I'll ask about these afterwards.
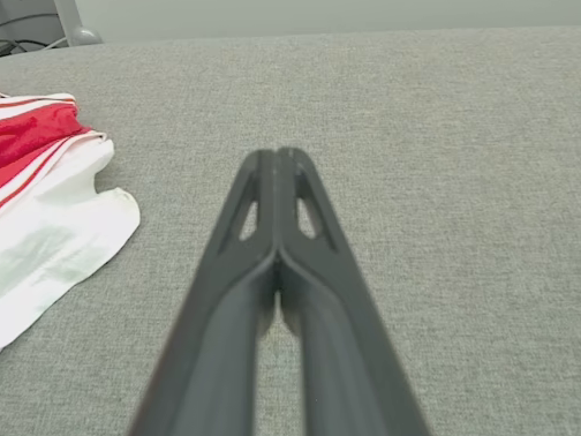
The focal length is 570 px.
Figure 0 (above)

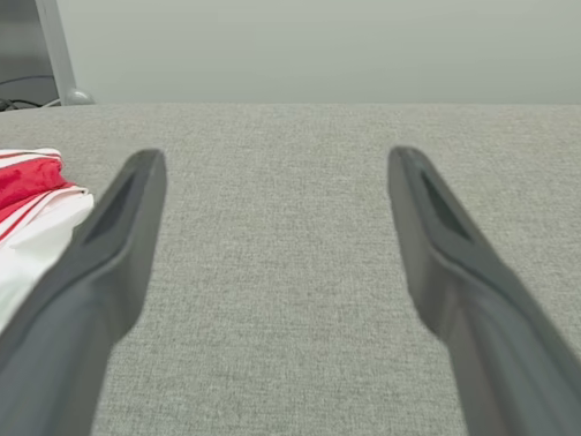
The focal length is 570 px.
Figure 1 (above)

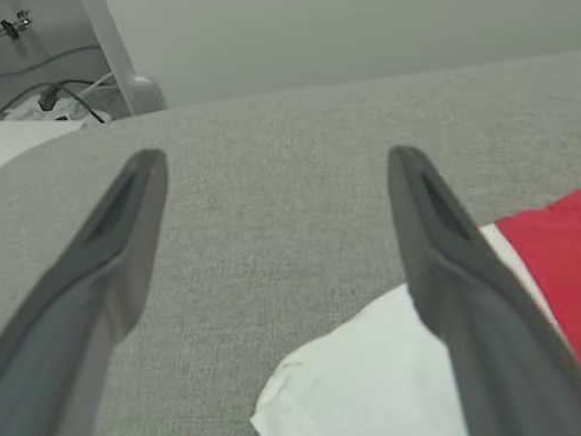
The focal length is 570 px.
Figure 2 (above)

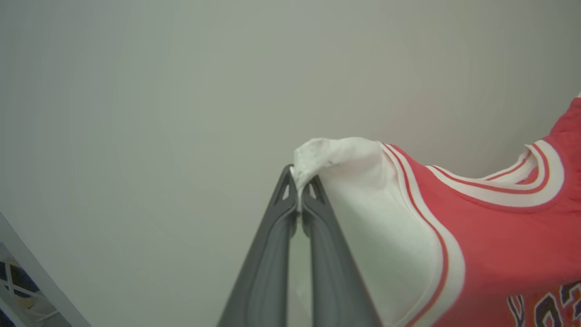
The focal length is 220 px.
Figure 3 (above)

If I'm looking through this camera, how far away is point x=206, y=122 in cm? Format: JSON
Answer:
{"answer_cm": 34.5}
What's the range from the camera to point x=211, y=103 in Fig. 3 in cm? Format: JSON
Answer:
{"answer_cm": 34.1}
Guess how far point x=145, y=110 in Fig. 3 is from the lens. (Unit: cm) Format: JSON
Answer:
{"answer_cm": 35.0}
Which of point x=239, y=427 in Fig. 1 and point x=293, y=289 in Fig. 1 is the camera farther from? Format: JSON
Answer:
{"answer": "point x=293, y=289 in Fig. 1"}
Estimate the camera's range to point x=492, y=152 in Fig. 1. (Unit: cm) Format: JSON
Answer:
{"answer_cm": 39.4}
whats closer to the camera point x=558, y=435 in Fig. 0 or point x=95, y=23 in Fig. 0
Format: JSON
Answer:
{"answer": "point x=558, y=435 in Fig. 0"}
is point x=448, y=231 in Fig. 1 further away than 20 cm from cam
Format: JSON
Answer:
{"answer": false}
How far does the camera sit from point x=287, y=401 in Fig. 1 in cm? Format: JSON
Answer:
{"answer_cm": 25.2}
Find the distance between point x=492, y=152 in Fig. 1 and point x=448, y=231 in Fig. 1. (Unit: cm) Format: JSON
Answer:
{"answer_cm": 33.1}
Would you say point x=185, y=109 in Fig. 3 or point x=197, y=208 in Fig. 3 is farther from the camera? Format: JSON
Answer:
{"answer": "point x=197, y=208 in Fig. 3"}
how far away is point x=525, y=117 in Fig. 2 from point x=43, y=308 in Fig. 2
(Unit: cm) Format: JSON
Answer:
{"answer_cm": 30.7}
